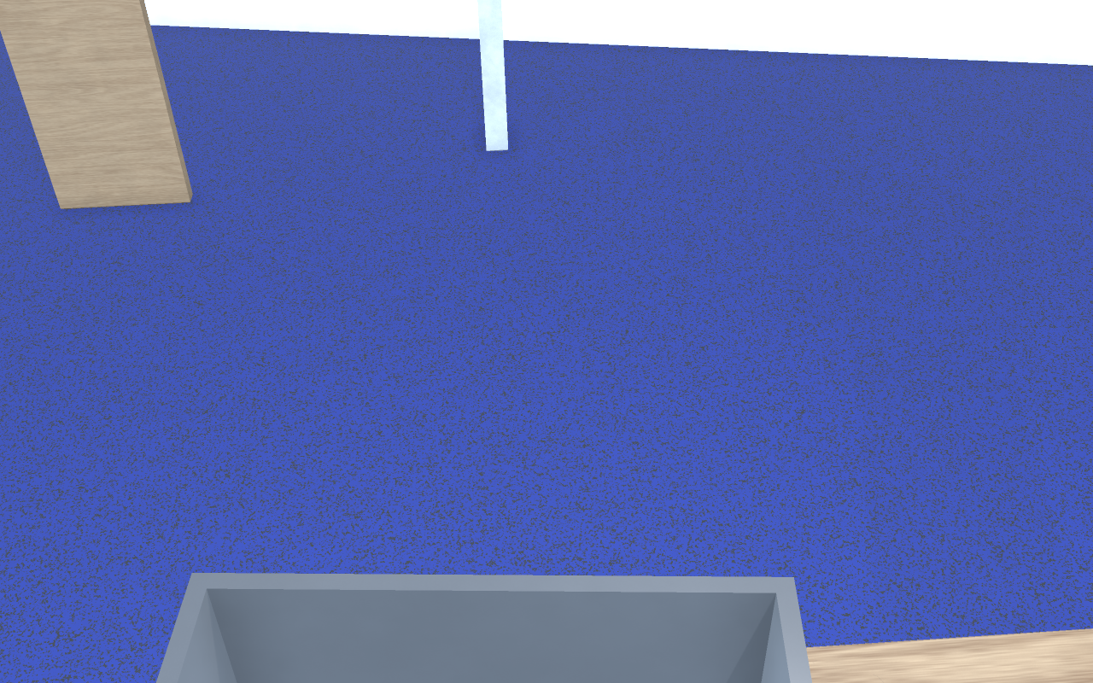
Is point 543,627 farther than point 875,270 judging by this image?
No

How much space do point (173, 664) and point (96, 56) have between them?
6.654 ft

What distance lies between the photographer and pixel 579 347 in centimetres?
213.4

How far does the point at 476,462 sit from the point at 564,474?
0.486ft

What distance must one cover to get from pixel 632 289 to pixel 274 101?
3.780 ft

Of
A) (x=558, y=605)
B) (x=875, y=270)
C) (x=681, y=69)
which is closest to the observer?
(x=558, y=605)

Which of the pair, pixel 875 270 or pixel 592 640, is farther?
pixel 875 270

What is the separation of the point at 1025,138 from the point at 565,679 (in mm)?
2410

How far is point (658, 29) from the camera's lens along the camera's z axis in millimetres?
3043

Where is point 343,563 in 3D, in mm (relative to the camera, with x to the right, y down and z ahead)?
(-304, 334, 1754)

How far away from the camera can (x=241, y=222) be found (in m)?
2.471

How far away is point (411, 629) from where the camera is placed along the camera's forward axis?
1.953ft

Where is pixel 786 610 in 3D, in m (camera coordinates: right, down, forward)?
(0.115, 0.129, 0.561)

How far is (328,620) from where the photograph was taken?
592 mm

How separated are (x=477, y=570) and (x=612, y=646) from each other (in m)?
1.162

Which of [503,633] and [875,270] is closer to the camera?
[503,633]

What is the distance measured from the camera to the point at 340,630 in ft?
1.959

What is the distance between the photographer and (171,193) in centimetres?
251.2

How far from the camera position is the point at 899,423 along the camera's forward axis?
196.3 centimetres

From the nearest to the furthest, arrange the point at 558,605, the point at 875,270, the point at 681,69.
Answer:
the point at 558,605 → the point at 875,270 → the point at 681,69

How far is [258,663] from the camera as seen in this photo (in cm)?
61.8

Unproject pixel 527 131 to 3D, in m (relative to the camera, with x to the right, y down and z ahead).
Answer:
(-0.045, -0.492, 2.742)

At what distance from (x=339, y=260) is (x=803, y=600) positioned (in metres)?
1.166
